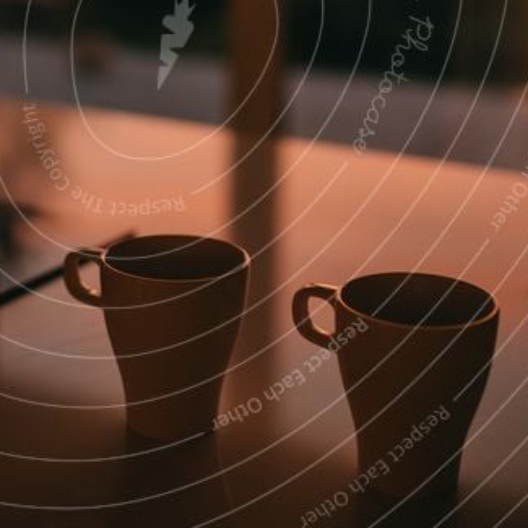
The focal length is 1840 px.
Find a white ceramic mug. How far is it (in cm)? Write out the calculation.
Location: (168, 324)
Edge pixels: (155, 236), (182, 437)
Apparent size = √((182 − 155)² + (437 − 236)²) = 203 px
Physical size ≈ 11.8 cm
Distance = focal length × physical size / apparent size = 1840 × 11.8 / 203 = 107.0 cm
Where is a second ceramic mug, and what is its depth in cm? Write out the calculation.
Location: (408, 371)
Edge pixels: (392, 273), (428, 493)
Apparent size = √((428 − 392)² + (493 − 273)²) = 223 px
Physical size ≈ 12.4 cm
Distance = focal length × physical size / apparent size = 1840 × 12.4 / 223 = 102.3 cm
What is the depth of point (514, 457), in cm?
107.4
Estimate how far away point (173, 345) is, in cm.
105.7
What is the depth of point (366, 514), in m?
1.03
